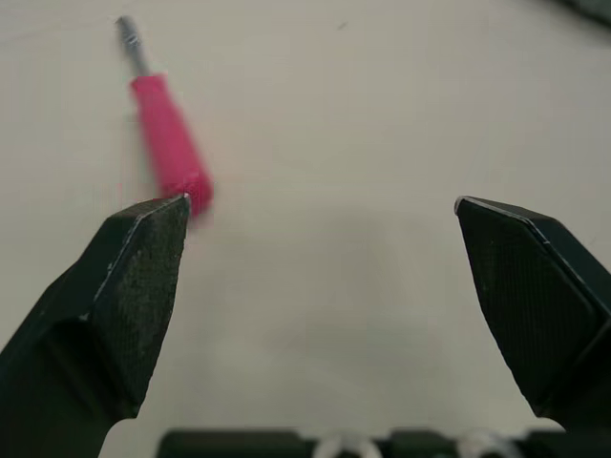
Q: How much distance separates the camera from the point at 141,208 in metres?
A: 0.078 m.
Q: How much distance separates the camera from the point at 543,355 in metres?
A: 0.065 m.
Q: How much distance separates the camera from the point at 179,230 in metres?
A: 0.092 m.
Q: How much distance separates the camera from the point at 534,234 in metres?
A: 0.068 m.
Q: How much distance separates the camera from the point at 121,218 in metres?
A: 0.070 m.
